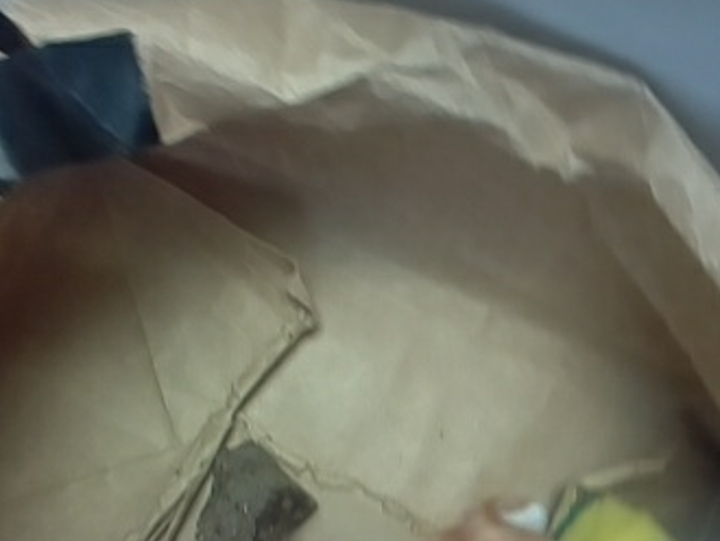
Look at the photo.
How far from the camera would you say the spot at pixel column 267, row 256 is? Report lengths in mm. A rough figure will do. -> 228 millimetres
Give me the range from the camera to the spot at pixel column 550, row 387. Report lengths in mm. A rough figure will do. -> 232 millimetres
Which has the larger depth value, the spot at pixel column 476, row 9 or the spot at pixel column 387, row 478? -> the spot at pixel column 387, row 478
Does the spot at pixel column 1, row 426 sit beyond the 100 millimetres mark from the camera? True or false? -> true
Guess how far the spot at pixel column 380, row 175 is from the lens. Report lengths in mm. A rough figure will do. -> 228 millimetres
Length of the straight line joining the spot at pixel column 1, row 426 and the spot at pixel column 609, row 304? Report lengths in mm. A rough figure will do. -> 195 millimetres
